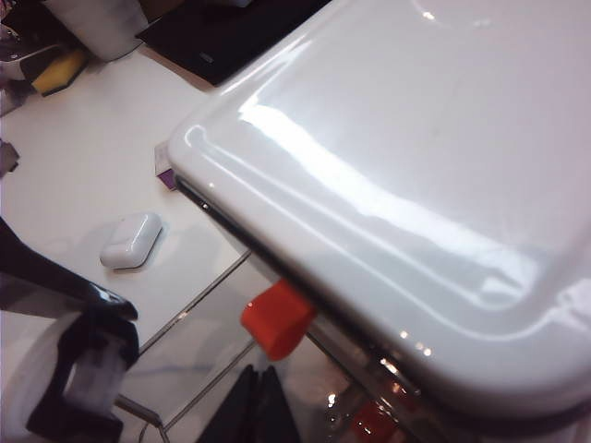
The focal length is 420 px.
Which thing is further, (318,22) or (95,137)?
(95,137)

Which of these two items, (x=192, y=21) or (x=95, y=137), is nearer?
(x=95, y=137)

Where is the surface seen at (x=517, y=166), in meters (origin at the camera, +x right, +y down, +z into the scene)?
(0.040, -0.010, 0.078)

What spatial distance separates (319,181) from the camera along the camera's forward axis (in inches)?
3.82

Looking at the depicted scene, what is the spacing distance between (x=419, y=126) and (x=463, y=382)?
5.7 cm

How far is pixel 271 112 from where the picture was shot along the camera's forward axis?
0.126 metres

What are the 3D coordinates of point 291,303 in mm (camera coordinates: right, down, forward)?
(-3, 22, 112)

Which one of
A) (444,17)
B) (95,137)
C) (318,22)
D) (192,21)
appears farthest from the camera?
(192,21)

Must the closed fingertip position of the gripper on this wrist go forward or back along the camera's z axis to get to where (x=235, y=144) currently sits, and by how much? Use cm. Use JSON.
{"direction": "forward", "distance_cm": 2.5}

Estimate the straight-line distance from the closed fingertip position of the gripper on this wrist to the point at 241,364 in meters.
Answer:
0.178

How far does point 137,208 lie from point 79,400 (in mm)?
335

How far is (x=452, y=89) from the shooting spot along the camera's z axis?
0.101 meters

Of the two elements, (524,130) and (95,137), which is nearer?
(524,130)

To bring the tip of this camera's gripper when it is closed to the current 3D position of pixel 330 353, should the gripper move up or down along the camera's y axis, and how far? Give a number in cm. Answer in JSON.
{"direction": "down", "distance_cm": 3.9}

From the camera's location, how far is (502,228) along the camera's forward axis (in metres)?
0.071

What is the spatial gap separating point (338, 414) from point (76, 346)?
5.66 inches

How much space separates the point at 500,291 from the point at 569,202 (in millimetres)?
20

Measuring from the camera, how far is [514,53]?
10.1cm

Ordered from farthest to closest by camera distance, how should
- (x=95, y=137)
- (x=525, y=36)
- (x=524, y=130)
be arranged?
1. (x=95, y=137)
2. (x=525, y=36)
3. (x=524, y=130)

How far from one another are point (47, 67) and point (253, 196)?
0.975 m

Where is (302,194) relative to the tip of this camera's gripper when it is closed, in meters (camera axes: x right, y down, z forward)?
(0.009, -0.043, 0.001)

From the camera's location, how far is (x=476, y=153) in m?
0.084

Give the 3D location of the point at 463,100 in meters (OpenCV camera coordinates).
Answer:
(0.037, -0.028, 0.097)

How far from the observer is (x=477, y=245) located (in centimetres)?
7.1

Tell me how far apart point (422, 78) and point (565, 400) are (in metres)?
0.079

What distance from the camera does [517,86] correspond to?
0.306 ft

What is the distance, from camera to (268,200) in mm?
99
